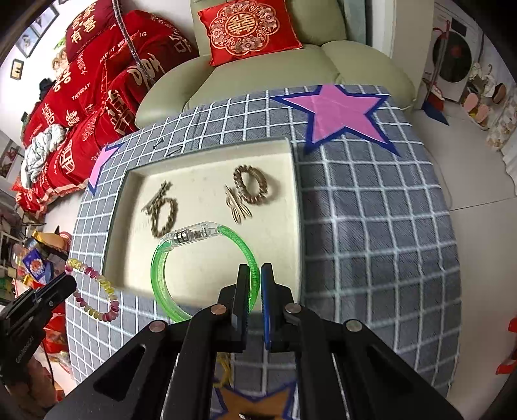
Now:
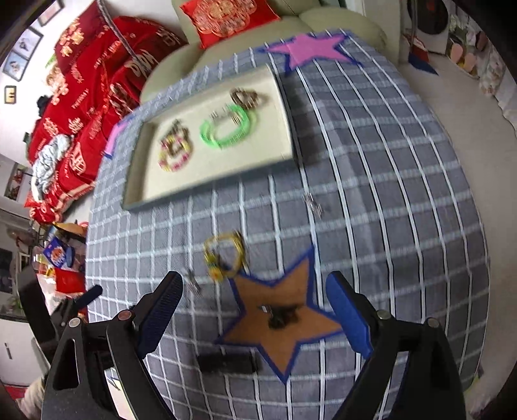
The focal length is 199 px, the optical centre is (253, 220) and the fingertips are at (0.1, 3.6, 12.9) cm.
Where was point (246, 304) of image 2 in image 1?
[229, 408]
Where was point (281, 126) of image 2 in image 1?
[290, 239]
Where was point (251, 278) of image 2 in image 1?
[235, 392]
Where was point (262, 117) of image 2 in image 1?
[269, 219]
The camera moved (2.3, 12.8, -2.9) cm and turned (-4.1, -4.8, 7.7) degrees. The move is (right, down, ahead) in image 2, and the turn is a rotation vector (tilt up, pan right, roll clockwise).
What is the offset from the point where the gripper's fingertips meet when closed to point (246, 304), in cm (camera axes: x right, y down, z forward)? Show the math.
Same point in image 1: (229, 408)
Lens distortion: too large to triangulate
Depth: about 21.0 cm
Right of the camera: about -0.8 cm
Down from the camera: about 9.5 cm
Offset = (right, down, depth) - fingertips = (-0.8, 9.5, 21.0) - (0.1, 3.6, 12.9) = (-0.9, 5.9, 8.1) cm
Would the fingertips close on that exact spot? no
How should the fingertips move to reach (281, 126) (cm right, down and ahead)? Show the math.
Same point in image 1: (290, 239)
Lens distortion: too large to triangulate
Depth: about 24.9 cm
Right of the camera: about 3.9 cm
Down from the camera: about -12.8 cm
Offset = (right, down, depth) - fingertips = (3.9, -12.8, 24.9) - (0.1, 3.6, 12.9) = (3.8, -16.4, 12.0) cm
Would the fingertips close on that exact spot? no
